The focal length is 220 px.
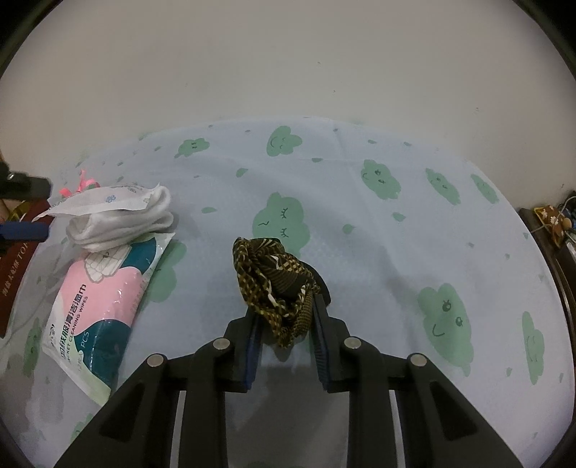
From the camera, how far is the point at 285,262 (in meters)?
0.103

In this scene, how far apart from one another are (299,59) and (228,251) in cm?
28.5

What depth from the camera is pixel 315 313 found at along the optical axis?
0.098 meters

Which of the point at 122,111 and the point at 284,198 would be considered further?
the point at 122,111

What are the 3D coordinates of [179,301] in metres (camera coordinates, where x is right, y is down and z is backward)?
(-0.071, 0.038, -0.131)

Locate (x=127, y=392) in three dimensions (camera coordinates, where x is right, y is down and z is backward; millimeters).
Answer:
(-52, 48, -46)

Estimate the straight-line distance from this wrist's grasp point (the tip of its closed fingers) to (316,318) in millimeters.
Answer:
36

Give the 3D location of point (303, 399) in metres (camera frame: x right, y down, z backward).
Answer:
(0.009, 0.080, -0.094)

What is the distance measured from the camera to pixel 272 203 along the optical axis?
0.621 feet

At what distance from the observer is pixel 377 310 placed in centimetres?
12.4

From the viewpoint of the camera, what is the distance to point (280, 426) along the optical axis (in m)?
0.085

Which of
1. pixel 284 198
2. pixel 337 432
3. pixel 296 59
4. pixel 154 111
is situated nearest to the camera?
pixel 337 432

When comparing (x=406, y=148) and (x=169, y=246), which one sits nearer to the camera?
(x=169, y=246)

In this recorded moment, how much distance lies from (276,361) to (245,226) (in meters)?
0.104

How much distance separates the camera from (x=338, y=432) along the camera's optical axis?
8.0 cm

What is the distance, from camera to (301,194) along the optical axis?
19.7 cm

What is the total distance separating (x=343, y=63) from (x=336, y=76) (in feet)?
0.079

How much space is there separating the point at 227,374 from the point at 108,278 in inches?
4.55

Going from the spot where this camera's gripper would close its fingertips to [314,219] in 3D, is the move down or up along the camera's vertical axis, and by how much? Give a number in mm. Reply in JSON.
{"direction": "up", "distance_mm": 56}

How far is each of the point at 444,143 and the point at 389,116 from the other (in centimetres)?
12.4

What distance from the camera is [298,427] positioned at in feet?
0.276

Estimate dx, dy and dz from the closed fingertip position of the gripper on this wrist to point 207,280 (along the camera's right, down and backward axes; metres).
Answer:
(-0.055, -0.012, -0.012)

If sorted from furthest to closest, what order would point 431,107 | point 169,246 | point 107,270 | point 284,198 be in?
1. point 431,107
2. point 284,198
3. point 169,246
4. point 107,270

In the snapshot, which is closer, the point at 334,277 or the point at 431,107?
the point at 334,277

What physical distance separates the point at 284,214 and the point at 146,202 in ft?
0.357

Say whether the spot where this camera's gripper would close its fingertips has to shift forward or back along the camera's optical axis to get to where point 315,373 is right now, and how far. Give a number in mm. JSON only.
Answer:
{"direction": "back", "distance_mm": 27}

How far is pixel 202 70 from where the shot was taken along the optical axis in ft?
0.796
